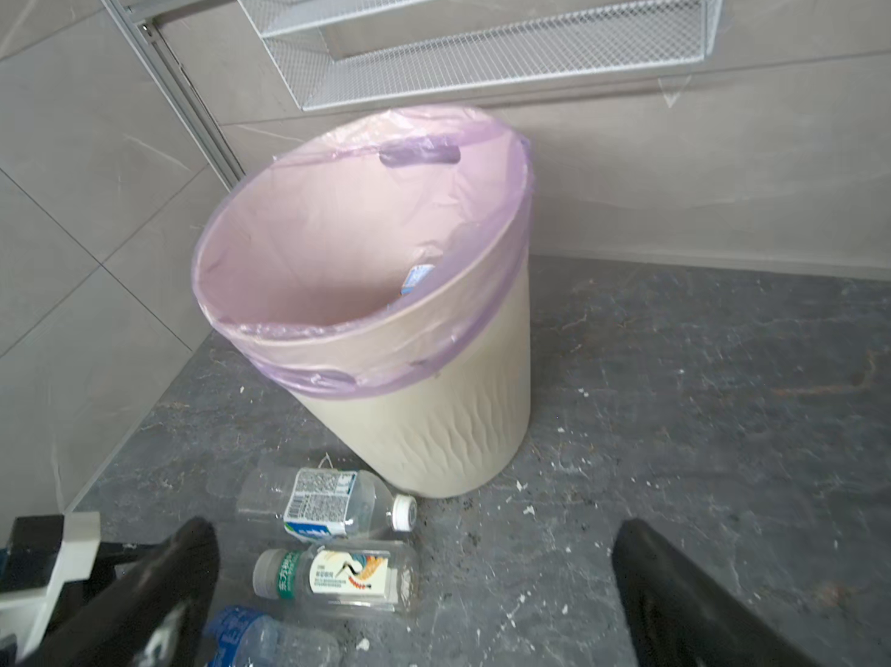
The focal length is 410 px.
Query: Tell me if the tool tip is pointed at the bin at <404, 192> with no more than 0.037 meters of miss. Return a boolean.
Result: true
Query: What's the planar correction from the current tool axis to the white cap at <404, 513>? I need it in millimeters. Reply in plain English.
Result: The in-plane displacement from the gripper axis to the white cap at <404, 513> amounts to 9 millimeters to the left and 272 millimeters down.
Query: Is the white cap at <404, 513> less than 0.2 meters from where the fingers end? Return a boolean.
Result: false
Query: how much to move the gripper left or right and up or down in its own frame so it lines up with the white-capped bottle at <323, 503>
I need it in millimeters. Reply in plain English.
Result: To center the white-capped bottle at <323, 503> on the tool axis, the gripper moves 91 millimeters to the left and 272 millimeters down.
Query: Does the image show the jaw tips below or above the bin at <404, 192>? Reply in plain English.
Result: The jaw tips appear below the bin at <404, 192> in the image.
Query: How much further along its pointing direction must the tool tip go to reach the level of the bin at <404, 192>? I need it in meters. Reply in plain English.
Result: Along the tool axis, the bin at <404, 192> sits beyond the tool tip by 0.384 meters.
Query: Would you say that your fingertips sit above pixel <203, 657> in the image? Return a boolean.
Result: True.
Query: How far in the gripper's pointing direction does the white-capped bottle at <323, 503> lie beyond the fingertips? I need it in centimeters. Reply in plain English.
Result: In the pointing direction, the distance still to close between the jaws and the white-capped bottle at <323, 503> is 22.4 centimeters.
